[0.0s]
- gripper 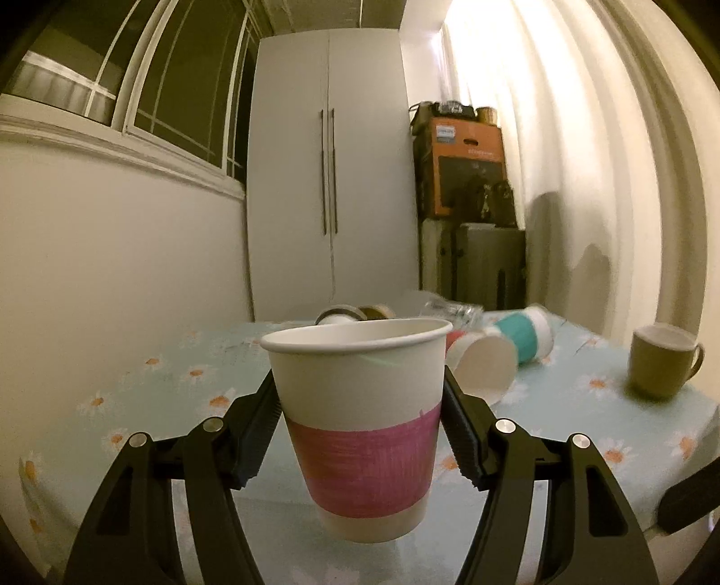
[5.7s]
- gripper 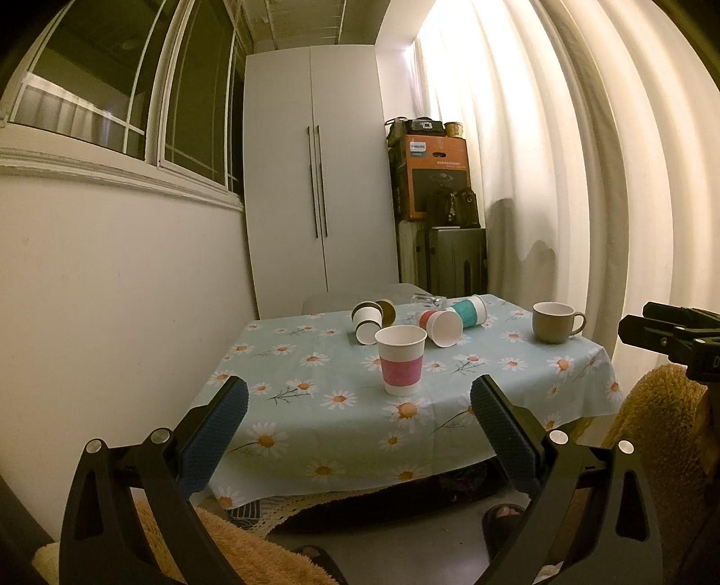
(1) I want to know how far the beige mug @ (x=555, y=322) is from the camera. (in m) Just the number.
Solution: 0.45
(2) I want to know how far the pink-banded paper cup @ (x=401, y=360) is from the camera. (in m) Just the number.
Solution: 0.37
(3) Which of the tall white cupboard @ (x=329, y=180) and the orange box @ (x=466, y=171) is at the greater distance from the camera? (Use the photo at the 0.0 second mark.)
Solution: tall white cupboard
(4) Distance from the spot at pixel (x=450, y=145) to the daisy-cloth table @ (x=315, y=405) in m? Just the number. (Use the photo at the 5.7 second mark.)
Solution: 1.67
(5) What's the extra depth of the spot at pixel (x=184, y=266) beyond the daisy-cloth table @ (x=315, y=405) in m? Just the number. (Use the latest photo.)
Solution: 0.53
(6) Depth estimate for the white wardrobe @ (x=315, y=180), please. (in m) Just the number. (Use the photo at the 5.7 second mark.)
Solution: 1.70
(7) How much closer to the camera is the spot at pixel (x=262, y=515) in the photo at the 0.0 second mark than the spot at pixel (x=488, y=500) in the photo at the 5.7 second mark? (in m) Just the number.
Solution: 0.40
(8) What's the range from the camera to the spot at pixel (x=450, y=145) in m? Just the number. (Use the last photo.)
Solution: 1.46
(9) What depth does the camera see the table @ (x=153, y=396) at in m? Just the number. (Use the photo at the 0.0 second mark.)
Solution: 0.25
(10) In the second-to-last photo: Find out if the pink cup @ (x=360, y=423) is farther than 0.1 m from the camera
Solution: no
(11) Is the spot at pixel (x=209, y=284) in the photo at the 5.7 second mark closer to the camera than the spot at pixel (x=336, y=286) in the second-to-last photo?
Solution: yes
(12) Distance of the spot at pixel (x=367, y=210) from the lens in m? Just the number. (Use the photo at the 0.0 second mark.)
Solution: 1.53
